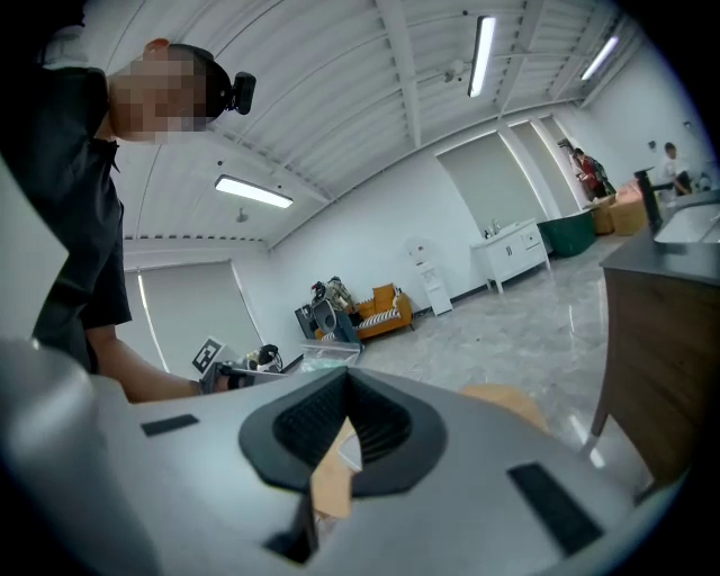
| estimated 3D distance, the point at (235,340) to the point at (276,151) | 3.02 m |
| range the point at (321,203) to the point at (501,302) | 3.39 m |
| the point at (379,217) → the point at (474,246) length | 1.66 m |
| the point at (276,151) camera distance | 1.63 m |
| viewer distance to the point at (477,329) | 1.55 m |
